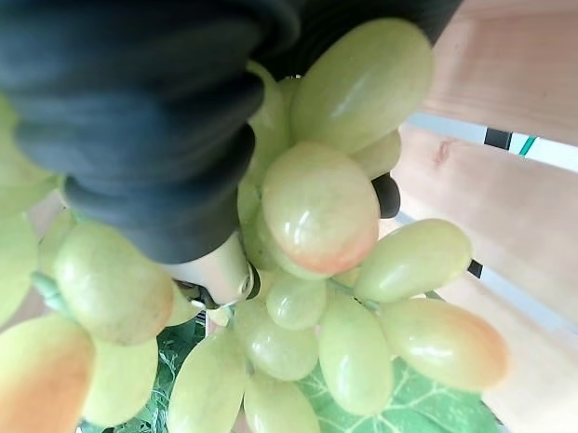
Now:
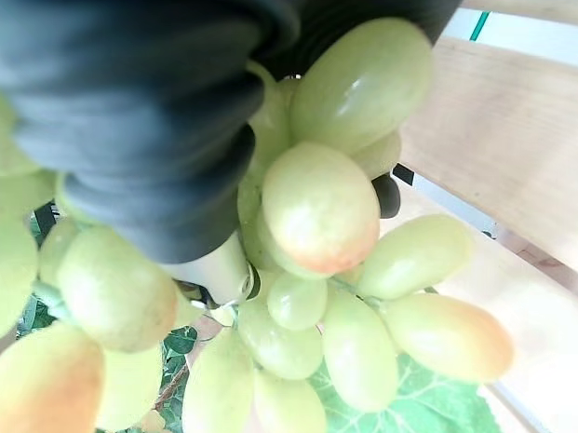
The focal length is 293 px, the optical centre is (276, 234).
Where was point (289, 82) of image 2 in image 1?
moved
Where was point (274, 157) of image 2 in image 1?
moved
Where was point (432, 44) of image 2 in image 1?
on the gripper
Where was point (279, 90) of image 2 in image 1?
moved
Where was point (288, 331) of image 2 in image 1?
moved
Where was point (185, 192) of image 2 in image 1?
on the gripper
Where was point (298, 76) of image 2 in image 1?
moved
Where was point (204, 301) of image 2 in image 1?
on the gripper
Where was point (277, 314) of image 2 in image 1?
moved
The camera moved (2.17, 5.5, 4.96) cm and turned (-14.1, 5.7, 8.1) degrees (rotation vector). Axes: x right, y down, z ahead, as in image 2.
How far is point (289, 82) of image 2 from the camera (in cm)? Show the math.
Match in image 1: it moved, so can't triangulate
Depth by eye: about 8.1 cm
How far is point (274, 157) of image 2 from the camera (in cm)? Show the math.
Match in image 1: it moved, so can't triangulate
Depth by eye: about 8.4 cm
